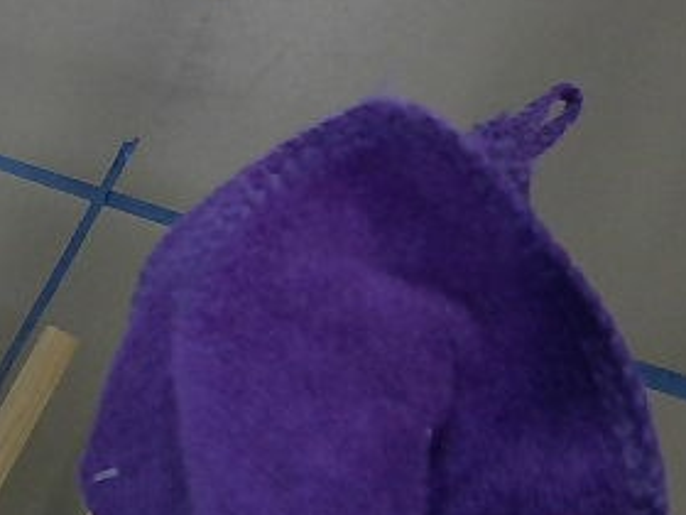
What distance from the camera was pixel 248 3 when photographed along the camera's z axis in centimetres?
69.0

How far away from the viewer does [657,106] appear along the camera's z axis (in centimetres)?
53.4

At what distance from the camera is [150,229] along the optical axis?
648mm

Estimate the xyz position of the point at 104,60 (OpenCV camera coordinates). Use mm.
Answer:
(-157, -129, 730)

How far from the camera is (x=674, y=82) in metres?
0.54

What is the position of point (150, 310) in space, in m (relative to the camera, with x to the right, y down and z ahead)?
(-0.029, 0.008, 0.170)

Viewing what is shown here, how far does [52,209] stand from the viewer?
693 mm

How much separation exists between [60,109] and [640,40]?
374 mm

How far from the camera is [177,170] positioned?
25.87 inches

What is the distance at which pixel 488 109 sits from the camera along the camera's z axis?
1.891 ft

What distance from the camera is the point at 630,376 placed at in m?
0.17

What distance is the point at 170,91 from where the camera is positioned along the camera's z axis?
2.258 ft

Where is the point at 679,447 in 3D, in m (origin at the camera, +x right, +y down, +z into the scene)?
(0.133, 0.075, 0.467)
